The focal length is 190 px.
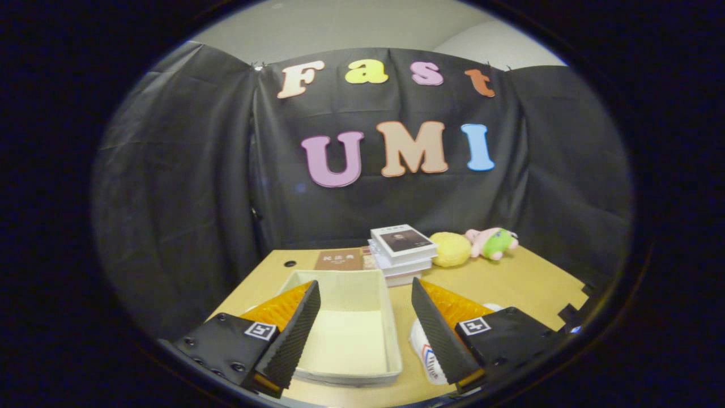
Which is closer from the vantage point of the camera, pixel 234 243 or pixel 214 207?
pixel 214 207

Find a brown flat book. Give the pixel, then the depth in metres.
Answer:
(338, 260), 0.667 metres

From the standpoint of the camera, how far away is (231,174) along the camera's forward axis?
31.54 inches

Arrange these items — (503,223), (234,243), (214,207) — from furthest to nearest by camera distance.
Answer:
(503,223) > (234,243) > (214,207)

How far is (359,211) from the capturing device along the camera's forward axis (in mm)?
1003

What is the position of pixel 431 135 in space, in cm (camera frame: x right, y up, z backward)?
(34.7, 46.8, -87.8)

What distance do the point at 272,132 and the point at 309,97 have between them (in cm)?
31.9

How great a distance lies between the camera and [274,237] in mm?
996

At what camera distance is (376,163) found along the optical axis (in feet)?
3.056

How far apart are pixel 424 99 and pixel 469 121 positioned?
0.976 feet

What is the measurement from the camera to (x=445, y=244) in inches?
24.02

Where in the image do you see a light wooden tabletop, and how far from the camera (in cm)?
(510, 283), 42.2 cm

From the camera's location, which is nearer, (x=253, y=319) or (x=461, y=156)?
(x=253, y=319)

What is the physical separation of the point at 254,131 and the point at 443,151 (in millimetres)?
1106

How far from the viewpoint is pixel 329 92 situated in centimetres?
82.1

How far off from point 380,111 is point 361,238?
31.84 inches

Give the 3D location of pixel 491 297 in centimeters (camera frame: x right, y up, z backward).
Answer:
(36.3, -28.8, -38.9)

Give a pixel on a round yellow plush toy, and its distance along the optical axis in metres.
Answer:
[450,249], 0.587 metres

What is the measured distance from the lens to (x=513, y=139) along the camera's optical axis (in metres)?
0.805

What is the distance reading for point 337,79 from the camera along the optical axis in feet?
2.608
